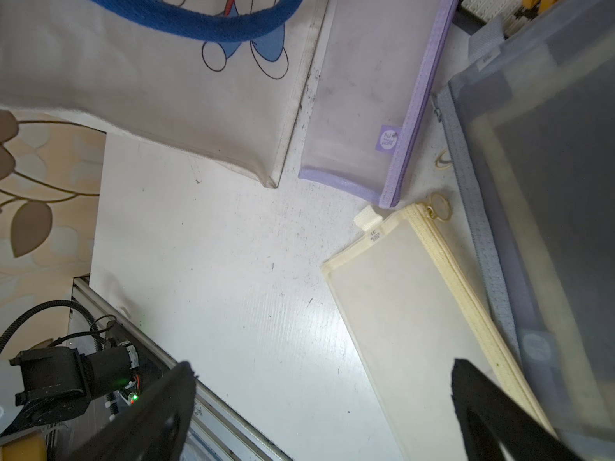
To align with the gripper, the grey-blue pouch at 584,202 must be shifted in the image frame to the left.
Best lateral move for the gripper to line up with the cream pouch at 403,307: right.
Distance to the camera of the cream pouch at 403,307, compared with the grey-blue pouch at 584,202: farther.
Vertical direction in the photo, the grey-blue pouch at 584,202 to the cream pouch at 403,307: down.
